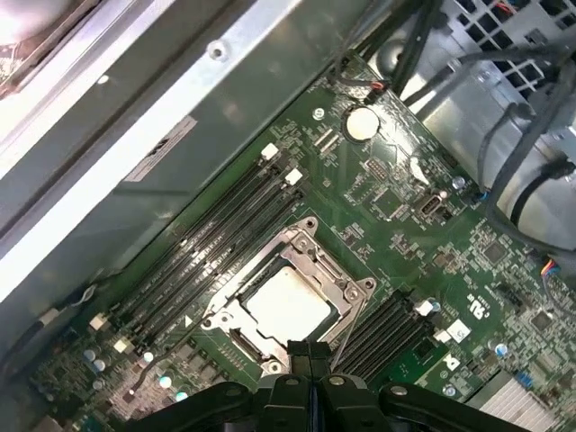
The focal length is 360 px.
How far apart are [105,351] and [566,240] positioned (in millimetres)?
333

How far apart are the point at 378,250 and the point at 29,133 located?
10.22 inches

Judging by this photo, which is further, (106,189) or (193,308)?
(193,308)

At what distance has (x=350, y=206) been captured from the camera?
0.768ft

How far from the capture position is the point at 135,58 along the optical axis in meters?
0.078

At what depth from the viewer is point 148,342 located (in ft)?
0.766

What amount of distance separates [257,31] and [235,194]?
155 millimetres

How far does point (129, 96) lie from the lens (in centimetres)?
7.9

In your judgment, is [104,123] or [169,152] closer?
[104,123]

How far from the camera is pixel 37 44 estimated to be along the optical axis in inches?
9.52

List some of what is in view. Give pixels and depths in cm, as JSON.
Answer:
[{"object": "green motherboard", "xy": [405, 225], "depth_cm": 23.6}, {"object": "small flat square silvery-grey cpu", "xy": [288, 301], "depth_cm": 23.0}]

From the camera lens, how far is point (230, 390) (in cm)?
10.6

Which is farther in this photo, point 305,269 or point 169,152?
point 305,269

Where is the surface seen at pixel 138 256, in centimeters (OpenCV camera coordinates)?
(-9.8, 2.4, 23.2)

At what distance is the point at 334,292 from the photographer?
0.231 m

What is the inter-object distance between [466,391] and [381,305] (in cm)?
8.8

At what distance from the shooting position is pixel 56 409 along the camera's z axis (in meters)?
0.223

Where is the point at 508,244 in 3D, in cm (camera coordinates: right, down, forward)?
(15.0, 1.6, 23.9)
